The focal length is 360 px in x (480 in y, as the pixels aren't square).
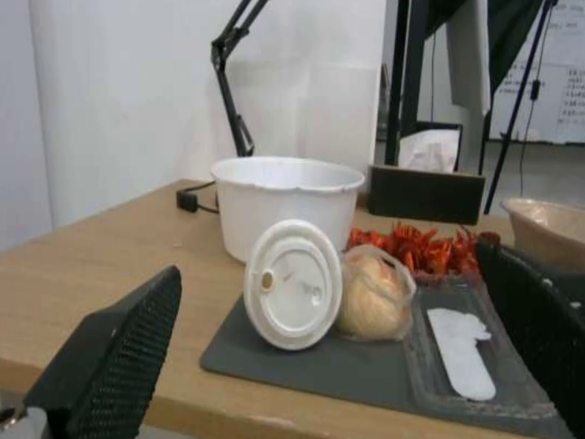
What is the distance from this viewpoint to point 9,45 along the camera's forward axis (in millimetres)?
845

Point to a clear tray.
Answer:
(472, 355)

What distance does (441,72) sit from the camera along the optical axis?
2.431m

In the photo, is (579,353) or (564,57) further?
(564,57)

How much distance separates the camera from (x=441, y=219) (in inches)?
28.53

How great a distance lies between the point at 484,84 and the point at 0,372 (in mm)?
1325

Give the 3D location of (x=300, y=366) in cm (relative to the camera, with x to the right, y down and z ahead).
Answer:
(0.7, 9.3, 29.5)

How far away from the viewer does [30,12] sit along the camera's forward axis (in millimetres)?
913

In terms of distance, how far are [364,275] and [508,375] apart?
5.14 inches

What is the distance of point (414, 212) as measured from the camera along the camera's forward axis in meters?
0.730

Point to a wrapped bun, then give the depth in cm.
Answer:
[375, 295], 32.4 cm

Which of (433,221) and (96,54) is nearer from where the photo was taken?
(433,221)

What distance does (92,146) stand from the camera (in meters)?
0.961

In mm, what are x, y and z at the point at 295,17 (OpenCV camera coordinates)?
(10, -337, 811)

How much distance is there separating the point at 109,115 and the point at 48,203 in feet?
0.837

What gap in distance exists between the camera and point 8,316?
336mm

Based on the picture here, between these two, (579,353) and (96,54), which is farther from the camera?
(96,54)

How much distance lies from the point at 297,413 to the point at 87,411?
0.666 feet

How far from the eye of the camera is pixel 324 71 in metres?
0.776
